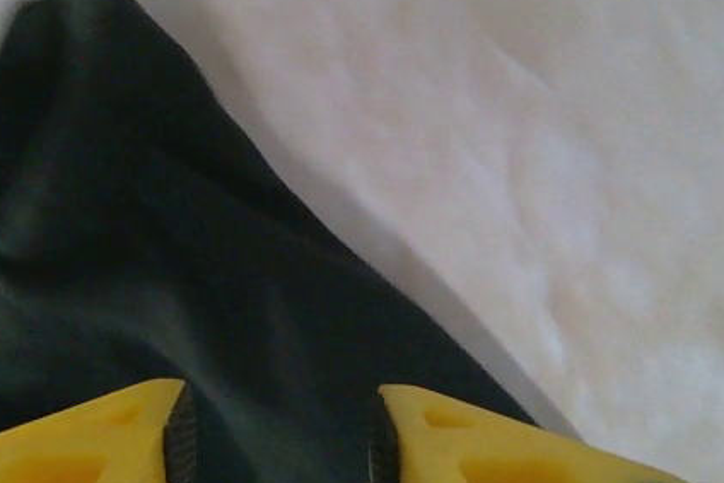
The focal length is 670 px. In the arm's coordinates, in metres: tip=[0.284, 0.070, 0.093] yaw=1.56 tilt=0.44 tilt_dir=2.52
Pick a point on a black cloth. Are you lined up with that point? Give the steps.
Black cloth: pixel (93, 241)
Spot straight below the gripper: (203, 283)
Gap right in the picture ≈ -0.025 m
Gap up in the picture ≈ 0.012 m
Picture right, in the arm's axes = (cos(yaw), sin(yaw)) = (cos(1.56), sin(1.56)) = (0.011, 1.000)
Picture up, in the arm's axes = (-sin(yaw), cos(yaw)) = (-1.000, 0.011)
Move = gap right · picture right + gap up · picture up = -0.025 · (0.011, 1.000) + 0.012 · (-1.000, 0.011) = (-0.012, -0.025) m
Goal = tip + move = (0.284, 0.070) + (-0.012, -0.025) = (0.272, 0.045) m
Length of the move = √((-0.012)² + (-0.025)²) = 0.028 m
Lined up (within 0.02 m)? 0.028 ≥ 0.02, so no
